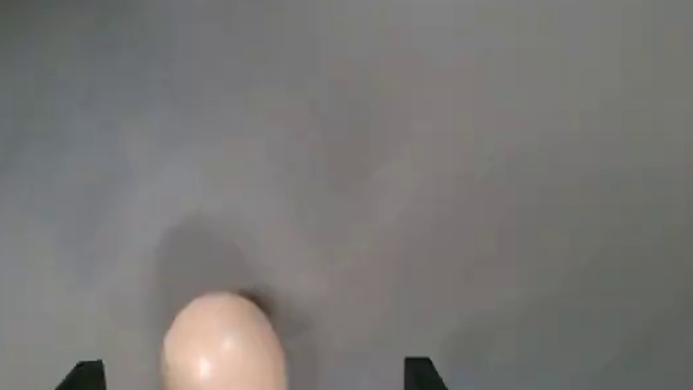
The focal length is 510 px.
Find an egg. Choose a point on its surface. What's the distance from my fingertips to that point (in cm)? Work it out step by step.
Where the fingertips would meet: at (259, 363), depth: about 15.6 cm
Egg: at (225, 380), depth: about 15.4 cm
Forward = object depth - fingertip depth = 15.4 - 15.6 = -0.2 cm
Right of the fingertips: about -1.0 cm
Down from the fingertips: about 0.5 cm
Straight-line distance = sqrt(forward^2 + right^2 + down^2) = sqrt((-0.2)^2 + (-1.0)^2 + 0.5^2) = 1.1 cm
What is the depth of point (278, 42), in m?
0.191
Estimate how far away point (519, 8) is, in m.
0.196
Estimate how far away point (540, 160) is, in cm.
19.7
